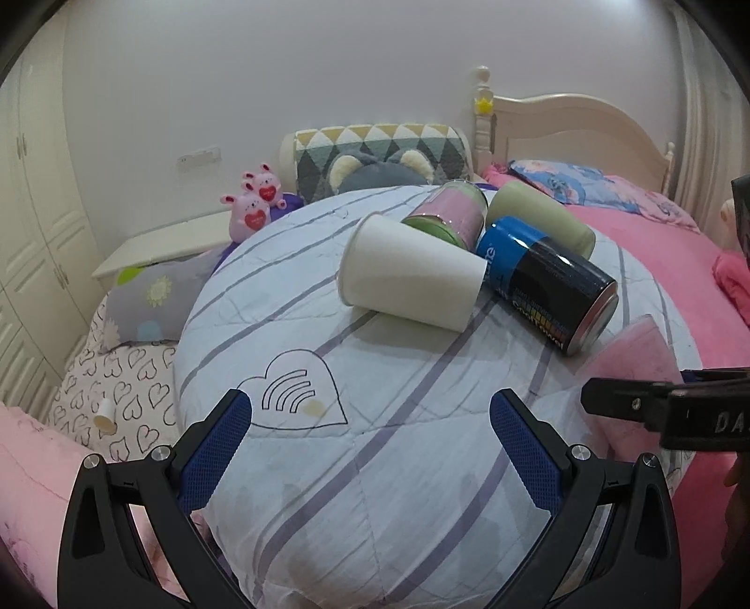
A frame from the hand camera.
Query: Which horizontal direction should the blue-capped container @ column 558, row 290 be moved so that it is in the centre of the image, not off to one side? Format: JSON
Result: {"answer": "left"}
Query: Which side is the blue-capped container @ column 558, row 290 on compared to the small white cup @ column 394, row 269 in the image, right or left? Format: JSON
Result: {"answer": "right"}
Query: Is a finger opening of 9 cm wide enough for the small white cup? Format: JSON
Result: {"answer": true}
